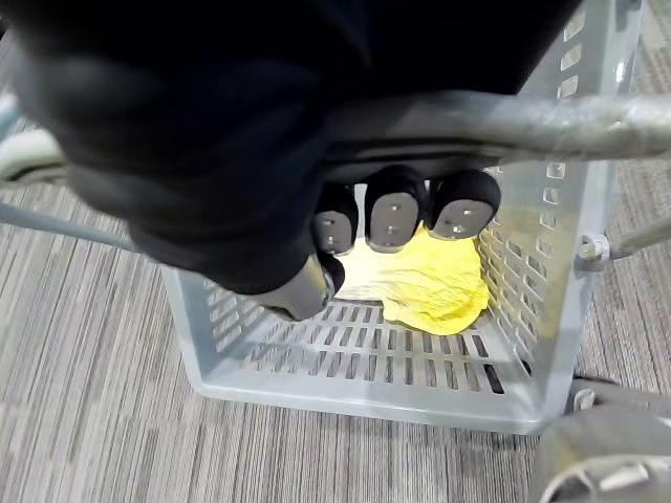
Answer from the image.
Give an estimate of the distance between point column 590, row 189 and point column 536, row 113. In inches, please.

5.9 inches

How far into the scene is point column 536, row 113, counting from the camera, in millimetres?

64 millimetres

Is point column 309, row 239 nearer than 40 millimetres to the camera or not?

No

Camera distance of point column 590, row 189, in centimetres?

17.3 centimetres

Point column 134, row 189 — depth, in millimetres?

55 millimetres

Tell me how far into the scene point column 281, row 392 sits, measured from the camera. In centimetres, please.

26.2 centimetres

